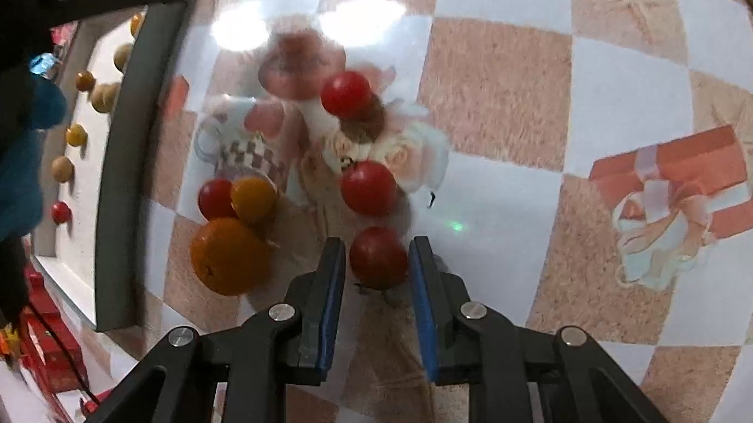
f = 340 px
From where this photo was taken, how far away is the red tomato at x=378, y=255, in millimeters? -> Estimated at 118 millimeters.
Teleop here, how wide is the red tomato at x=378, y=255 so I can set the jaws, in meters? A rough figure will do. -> Around 0.02 meters, I'd say.
